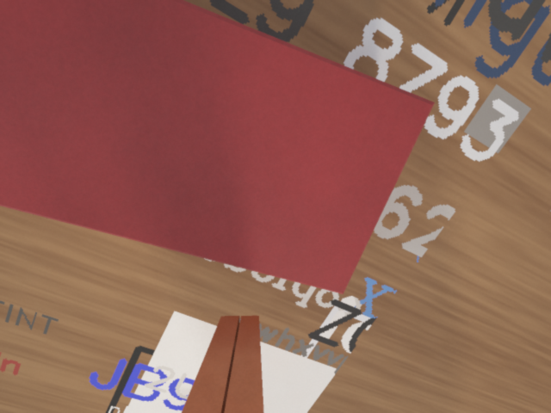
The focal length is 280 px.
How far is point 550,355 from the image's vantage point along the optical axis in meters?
0.130

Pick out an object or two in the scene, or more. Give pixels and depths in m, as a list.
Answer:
- block (197, 135): 0.057 m

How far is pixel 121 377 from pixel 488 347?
0.163 meters

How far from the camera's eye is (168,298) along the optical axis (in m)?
0.106

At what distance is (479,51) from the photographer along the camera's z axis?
86mm

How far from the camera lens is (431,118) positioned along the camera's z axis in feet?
0.300

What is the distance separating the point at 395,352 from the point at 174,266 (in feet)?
0.338

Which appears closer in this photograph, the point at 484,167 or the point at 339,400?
the point at 484,167

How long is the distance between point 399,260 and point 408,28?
79 mm

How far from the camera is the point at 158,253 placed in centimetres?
10.0

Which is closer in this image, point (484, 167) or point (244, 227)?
point (244, 227)

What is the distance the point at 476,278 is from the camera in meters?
0.113

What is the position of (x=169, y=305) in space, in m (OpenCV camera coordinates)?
(-0.042, 0.039, 0.108)

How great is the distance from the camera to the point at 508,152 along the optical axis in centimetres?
9.7

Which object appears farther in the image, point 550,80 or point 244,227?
point 550,80

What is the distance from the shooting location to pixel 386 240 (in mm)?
105

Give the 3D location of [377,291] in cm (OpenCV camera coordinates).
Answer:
(4.1, 3.4, 11.2)

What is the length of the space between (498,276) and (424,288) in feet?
0.104
